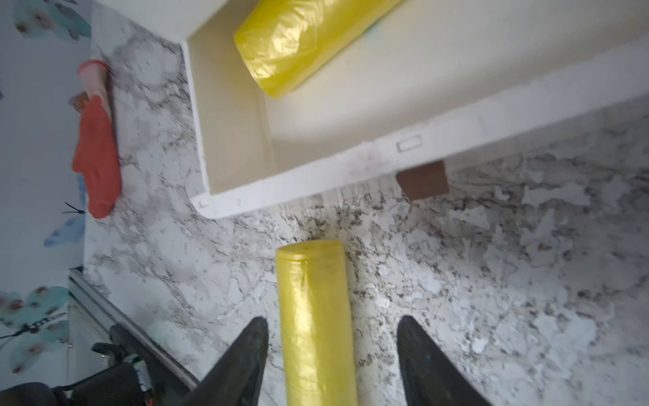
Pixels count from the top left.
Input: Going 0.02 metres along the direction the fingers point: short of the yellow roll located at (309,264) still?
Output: yes
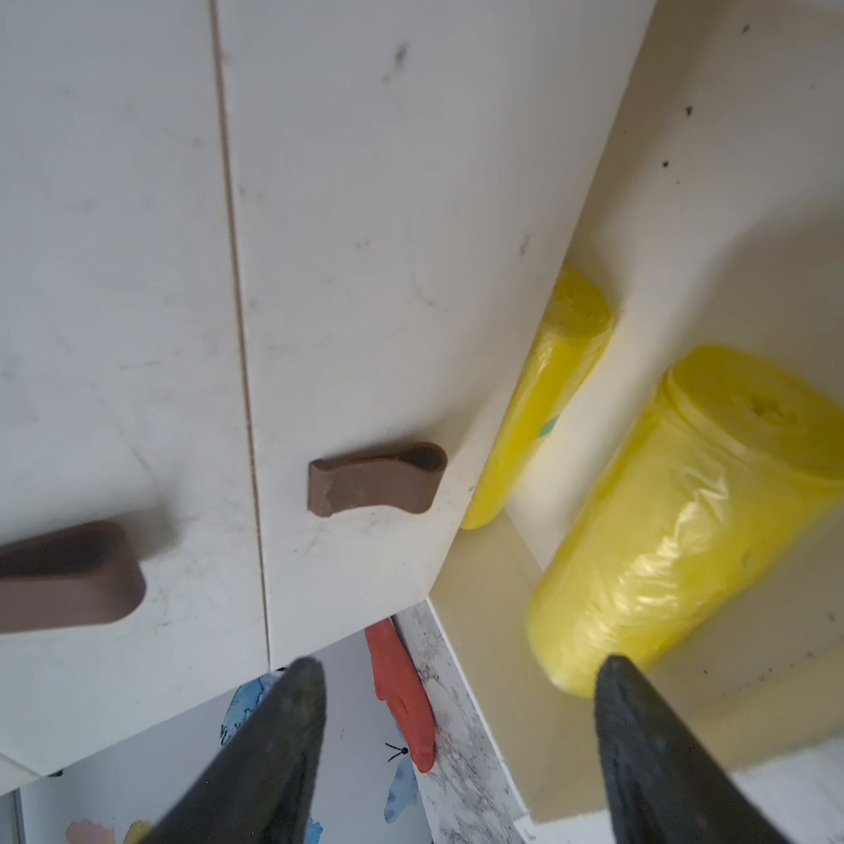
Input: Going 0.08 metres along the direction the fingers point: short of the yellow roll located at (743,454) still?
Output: no
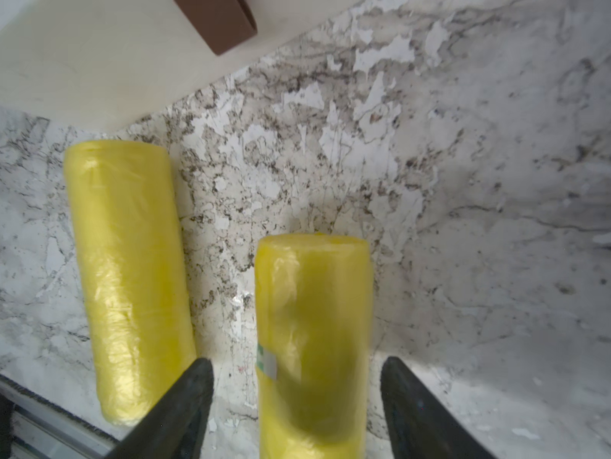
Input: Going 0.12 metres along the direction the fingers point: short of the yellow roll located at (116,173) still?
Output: no
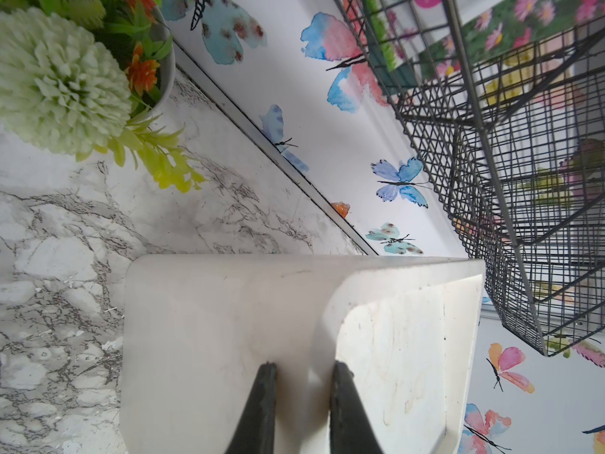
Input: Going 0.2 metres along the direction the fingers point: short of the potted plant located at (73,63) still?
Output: no
